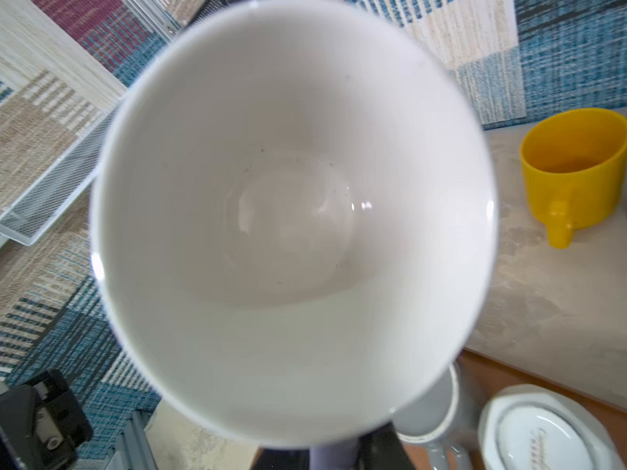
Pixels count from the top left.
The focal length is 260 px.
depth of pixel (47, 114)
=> 53.9 centimetres
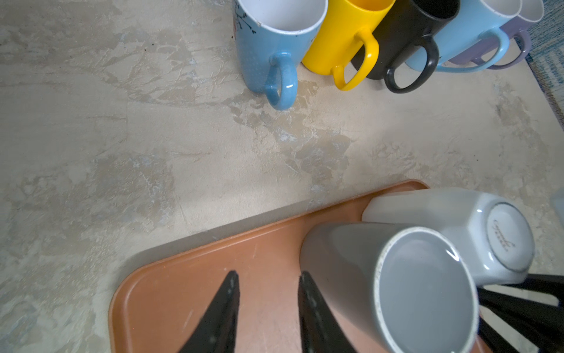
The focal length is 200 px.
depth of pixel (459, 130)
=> 31.5 centimetres
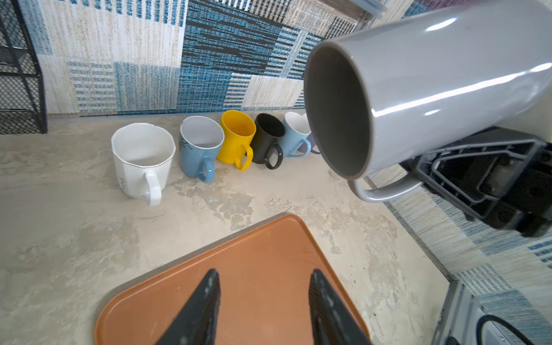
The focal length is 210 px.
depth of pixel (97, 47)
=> 35.2 centimetres
